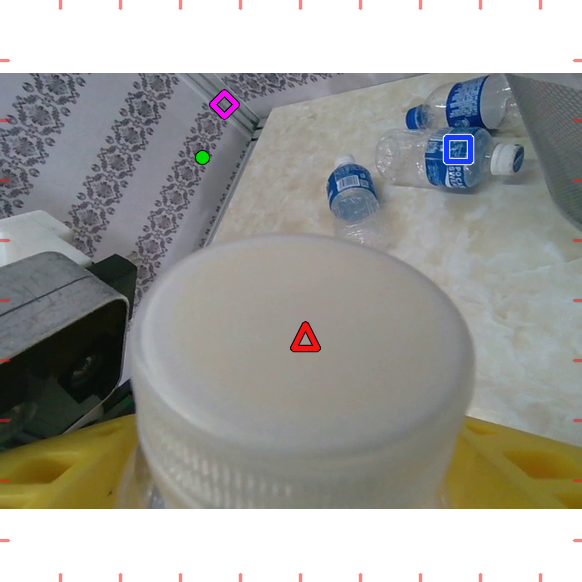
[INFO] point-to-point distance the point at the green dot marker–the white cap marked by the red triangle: 82.1 cm
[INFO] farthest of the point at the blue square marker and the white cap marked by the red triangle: the point at the blue square marker
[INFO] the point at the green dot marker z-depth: 80.0 cm
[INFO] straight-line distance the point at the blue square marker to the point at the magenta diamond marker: 59.3 cm
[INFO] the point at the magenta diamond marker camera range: 78.9 cm
